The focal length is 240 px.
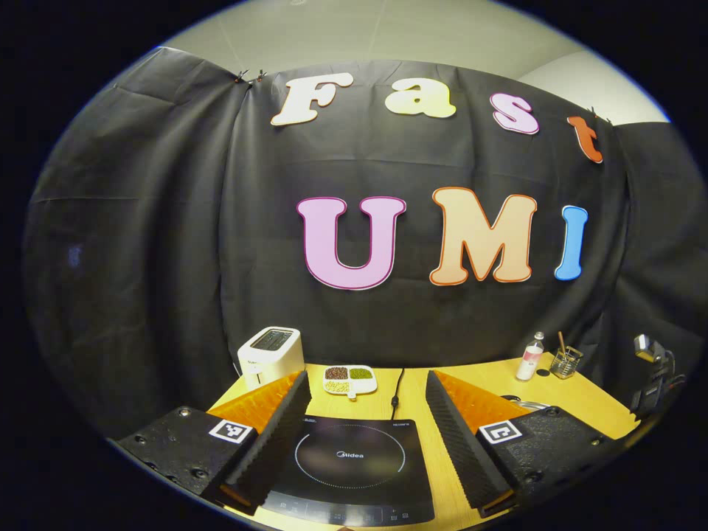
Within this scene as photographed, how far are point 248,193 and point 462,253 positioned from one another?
2.217ft

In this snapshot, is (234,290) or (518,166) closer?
(518,166)

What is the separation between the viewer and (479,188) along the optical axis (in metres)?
0.561

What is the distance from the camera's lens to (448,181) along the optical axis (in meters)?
0.572

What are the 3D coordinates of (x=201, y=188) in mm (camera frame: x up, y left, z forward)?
(298, 521, 638)

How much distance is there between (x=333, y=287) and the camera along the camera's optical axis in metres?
0.664

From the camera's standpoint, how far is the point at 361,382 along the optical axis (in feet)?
1.910

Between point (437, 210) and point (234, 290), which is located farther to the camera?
point (234, 290)

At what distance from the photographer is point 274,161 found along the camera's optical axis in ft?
2.131

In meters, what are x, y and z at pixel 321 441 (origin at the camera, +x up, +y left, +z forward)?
(-0.380, 0.071, 0.327)

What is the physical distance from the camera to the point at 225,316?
2.386 ft

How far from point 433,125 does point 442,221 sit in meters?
0.342

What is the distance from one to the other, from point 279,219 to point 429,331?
23.08 inches

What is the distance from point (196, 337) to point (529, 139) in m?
1.378

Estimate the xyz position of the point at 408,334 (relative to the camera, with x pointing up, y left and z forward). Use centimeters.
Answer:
(-23.1, -16.1, 65.4)

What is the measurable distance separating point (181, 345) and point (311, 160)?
2.628 feet

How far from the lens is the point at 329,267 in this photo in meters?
0.659

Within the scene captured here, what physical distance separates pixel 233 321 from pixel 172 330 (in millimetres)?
236

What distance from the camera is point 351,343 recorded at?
679 millimetres

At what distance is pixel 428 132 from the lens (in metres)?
0.556
